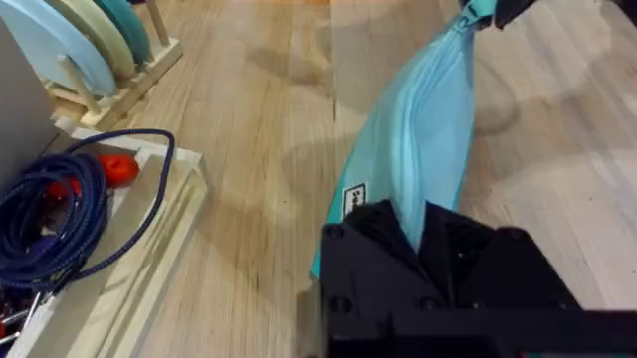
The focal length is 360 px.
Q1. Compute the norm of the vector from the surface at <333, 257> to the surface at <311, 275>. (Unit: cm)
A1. about 11.7 centimetres

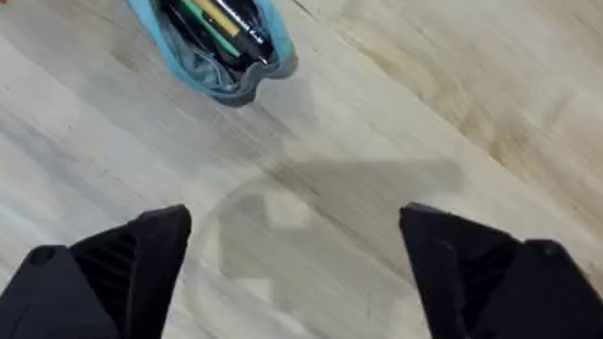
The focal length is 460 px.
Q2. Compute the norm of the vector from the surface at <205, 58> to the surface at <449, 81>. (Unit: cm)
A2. about 21.3 centimetres

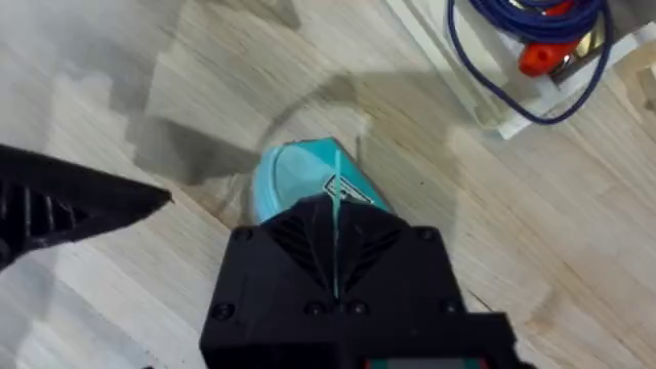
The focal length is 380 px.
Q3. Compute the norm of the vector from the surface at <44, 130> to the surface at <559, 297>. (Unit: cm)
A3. about 43.7 centimetres

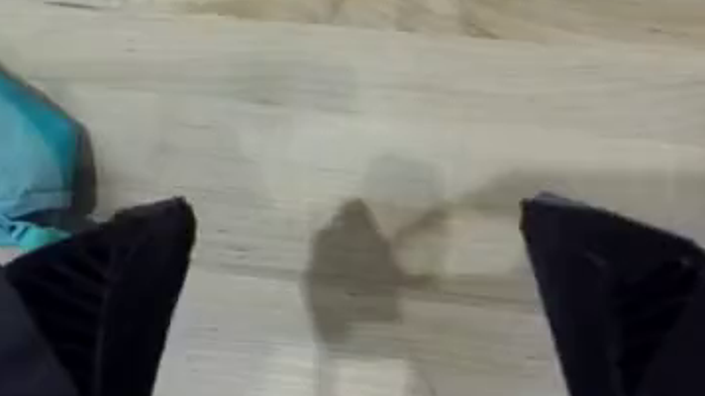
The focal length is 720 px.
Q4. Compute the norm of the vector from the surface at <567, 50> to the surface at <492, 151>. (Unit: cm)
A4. about 6.4 centimetres

